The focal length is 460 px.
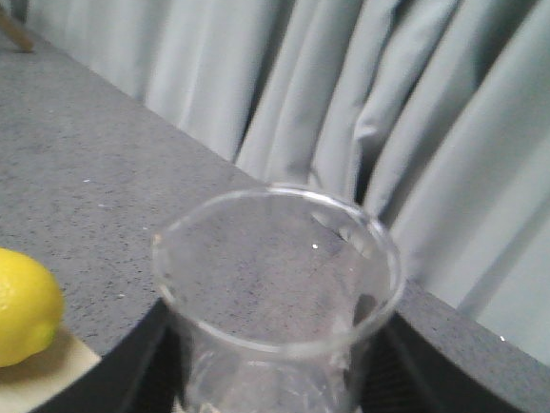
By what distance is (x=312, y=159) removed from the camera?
1.918 ft

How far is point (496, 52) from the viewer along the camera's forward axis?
43.8 cm

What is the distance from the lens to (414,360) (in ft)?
0.275

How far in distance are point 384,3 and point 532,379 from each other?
390 mm

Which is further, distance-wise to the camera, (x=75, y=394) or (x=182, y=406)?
(x=182, y=406)

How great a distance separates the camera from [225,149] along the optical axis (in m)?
0.642

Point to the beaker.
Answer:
[278, 300]

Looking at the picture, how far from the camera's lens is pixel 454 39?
1.404 ft

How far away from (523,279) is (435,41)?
264mm

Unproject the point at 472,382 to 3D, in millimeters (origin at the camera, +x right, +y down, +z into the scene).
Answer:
(33, 29, 78)

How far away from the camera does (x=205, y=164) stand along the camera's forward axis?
0.616 metres

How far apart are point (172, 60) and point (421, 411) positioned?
67.1cm

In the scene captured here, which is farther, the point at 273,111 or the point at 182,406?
the point at 273,111

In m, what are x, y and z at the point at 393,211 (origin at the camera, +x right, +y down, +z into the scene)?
(0.134, 0.006, 0.526)

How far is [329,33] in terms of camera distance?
0.501 m

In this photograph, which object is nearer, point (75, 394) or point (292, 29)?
point (75, 394)

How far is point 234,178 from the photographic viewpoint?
1.998 feet

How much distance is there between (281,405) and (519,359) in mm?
476
